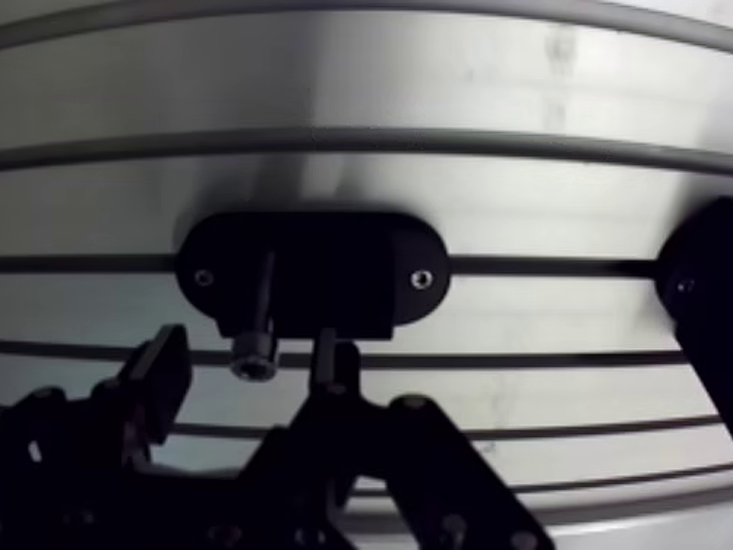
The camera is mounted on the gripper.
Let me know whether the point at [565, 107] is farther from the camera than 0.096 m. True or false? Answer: true
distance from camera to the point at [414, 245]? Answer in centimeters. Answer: 20 cm
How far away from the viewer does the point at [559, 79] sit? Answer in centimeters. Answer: 17 cm
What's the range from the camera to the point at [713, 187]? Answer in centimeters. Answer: 19 cm
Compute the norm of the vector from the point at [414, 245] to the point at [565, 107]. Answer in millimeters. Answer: 73 mm
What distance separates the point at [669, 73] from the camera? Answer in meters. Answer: 0.17 m
